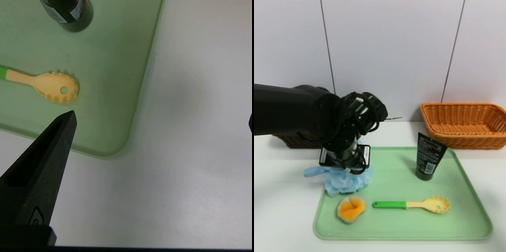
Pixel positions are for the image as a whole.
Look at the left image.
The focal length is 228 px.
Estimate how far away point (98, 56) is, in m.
0.288
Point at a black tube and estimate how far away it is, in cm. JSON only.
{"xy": [66, 10], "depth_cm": 24.0}
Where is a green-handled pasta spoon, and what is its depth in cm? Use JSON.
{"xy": [21, 77], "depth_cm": 28.7}
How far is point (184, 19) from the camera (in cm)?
27.7
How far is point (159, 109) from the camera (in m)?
0.278
